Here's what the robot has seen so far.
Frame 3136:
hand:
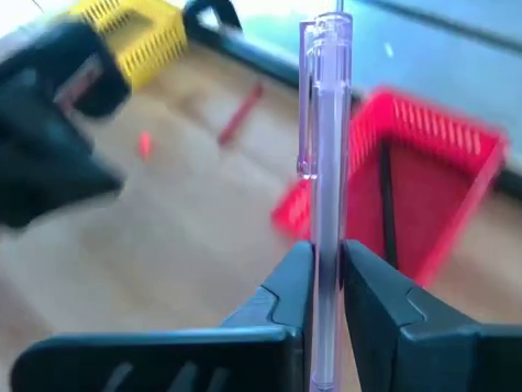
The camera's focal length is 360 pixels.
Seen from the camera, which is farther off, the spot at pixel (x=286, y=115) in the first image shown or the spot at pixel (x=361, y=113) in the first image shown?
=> The spot at pixel (x=286, y=115) in the first image shown.
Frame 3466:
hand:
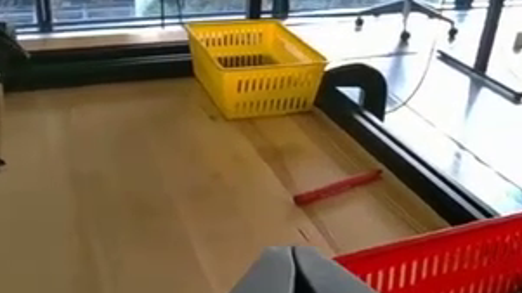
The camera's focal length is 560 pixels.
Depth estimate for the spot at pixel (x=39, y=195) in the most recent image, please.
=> 0.412 m.
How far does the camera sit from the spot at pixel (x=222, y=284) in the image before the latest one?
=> 0.299 m.
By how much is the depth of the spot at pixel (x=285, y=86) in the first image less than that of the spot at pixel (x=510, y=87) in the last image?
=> 2.612 m.
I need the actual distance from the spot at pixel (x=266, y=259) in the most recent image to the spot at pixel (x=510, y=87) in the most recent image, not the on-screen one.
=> 3.212 m.
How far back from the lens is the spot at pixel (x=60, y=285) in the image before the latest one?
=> 0.334 m.
